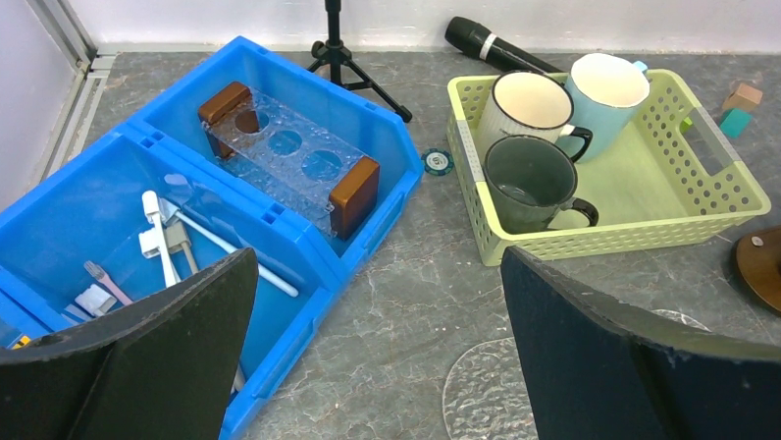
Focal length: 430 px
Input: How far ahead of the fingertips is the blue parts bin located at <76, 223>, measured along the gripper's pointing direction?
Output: around 5.7 in
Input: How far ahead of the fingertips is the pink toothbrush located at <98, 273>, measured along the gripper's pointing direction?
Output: around 4.9 in
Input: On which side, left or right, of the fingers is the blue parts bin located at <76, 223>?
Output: left
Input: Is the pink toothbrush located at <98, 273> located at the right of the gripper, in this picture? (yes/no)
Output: no
